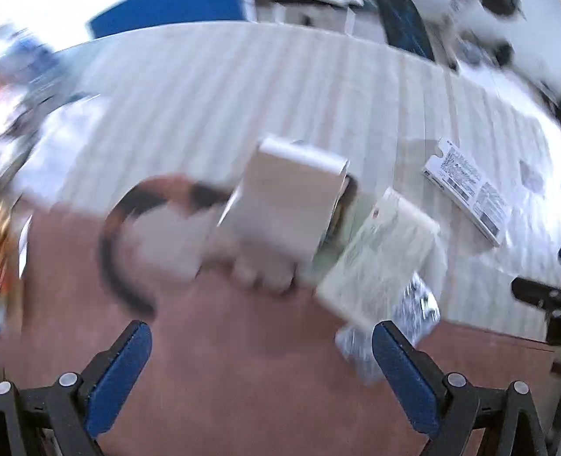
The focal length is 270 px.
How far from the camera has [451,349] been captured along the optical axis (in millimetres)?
238

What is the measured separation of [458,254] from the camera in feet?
0.87

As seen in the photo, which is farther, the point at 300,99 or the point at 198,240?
the point at 300,99

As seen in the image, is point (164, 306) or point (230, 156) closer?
point (164, 306)

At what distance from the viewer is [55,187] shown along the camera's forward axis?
0.981 ft

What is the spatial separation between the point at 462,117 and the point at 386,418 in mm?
413

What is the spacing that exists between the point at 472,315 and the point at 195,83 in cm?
46.8

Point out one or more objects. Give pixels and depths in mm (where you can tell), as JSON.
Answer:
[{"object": "black curved bag handle", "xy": [114, 254], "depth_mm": 272}, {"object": "white box", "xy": [285, 201]}, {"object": "striped table", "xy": [258, 87], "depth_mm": 331}, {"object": "flat printed box", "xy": [466, 190], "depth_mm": 283}, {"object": "crinkled silver wrapper", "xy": [412, 311], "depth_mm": 245}, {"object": "cream printed carton", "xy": [381, 254], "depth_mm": 260}]

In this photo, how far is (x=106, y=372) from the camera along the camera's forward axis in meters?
0.07

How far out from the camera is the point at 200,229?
277mm

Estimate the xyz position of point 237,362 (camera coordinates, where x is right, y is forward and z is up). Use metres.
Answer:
(-0.041, 0.241, -0.131)

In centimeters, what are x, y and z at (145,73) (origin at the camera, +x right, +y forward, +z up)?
(-21.1, 34.9, 25.4)

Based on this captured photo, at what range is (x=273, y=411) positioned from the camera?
22.6 centimetres

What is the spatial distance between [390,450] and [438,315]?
0.16 m

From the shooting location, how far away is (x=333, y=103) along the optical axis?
0.32 m

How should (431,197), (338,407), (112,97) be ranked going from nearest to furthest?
(338,407) → (431,197) → (112,97)

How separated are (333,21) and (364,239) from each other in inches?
69.73

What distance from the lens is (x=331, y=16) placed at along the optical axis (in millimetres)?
1386
